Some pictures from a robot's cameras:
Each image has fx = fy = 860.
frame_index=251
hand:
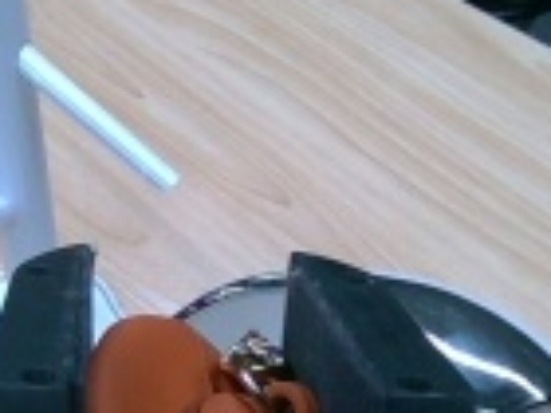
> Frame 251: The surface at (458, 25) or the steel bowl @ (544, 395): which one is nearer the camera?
steel bowl @ (544, 395)
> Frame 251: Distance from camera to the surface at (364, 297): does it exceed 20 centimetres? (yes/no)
No.
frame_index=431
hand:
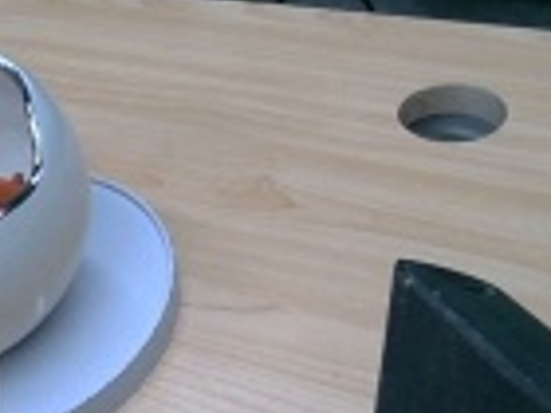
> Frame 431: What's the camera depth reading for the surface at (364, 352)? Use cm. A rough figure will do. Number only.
33
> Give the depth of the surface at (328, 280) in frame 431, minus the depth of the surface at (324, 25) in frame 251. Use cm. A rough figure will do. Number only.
-11
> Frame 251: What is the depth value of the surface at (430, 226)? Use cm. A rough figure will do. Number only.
38
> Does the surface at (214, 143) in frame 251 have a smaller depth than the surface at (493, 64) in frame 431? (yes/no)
Yes.
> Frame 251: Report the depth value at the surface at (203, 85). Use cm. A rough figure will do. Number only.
43
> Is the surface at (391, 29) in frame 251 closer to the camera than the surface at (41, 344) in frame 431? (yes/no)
No.
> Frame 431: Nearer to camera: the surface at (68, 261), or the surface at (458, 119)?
surface at (68, 261)
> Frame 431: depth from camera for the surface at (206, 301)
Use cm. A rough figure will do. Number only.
35
